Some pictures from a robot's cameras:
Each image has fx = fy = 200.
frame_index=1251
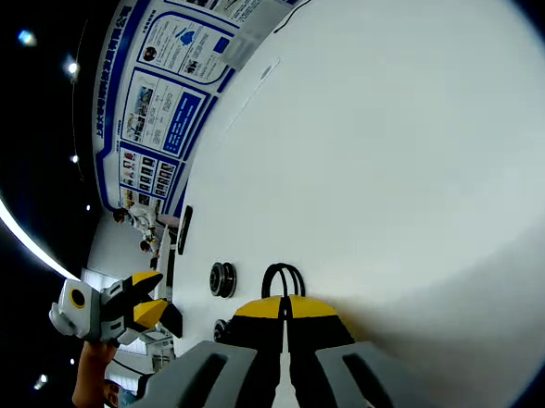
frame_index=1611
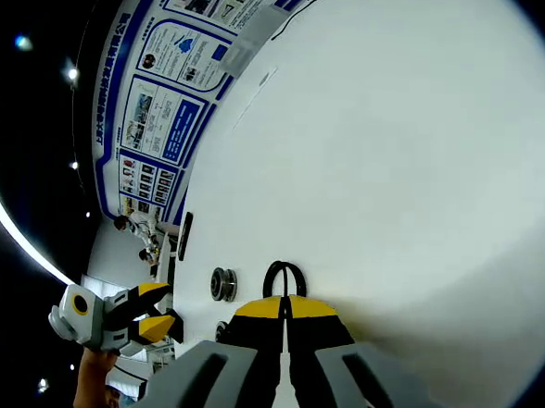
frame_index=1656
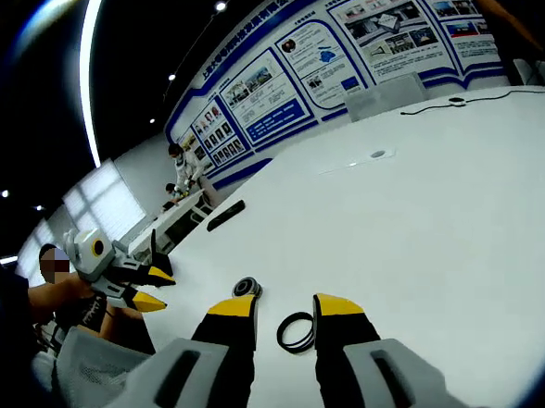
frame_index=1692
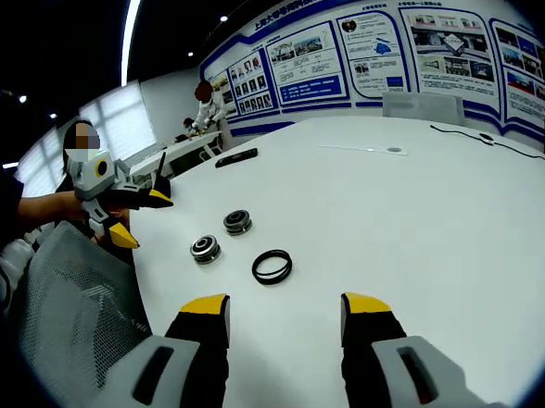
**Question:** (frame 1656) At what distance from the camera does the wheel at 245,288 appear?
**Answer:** Approximately 0.26 m

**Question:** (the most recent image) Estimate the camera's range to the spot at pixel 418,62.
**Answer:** Approximately 1.12 m

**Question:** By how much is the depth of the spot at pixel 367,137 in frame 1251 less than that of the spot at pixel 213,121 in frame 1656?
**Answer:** 2.96 m

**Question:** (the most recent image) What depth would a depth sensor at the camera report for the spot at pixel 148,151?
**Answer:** Approximately 3.50 m

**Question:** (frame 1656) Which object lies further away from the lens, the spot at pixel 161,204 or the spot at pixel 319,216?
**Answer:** The spot at pixel 161,204

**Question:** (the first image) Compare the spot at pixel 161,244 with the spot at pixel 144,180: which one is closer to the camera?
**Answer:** The spot at pixel 161,244

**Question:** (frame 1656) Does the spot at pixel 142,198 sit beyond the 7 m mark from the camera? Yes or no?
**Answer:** No

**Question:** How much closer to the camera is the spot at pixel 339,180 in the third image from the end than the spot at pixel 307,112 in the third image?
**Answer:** 2.06 m

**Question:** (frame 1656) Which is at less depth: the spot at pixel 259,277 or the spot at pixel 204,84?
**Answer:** The spot at pixel 259,277

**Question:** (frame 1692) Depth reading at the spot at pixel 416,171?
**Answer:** Approximately 0.31 m

